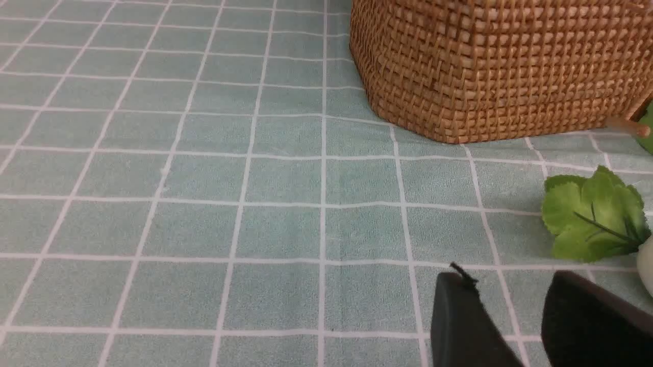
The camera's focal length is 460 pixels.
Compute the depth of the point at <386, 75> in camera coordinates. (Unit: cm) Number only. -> 30.6
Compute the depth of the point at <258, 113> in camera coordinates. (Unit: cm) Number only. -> 32.2
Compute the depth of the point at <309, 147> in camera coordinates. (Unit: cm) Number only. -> 30.1
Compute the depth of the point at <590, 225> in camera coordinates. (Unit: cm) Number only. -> 23.8
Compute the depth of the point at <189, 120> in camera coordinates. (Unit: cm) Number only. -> 31.2
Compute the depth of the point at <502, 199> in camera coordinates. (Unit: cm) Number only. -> 28.0
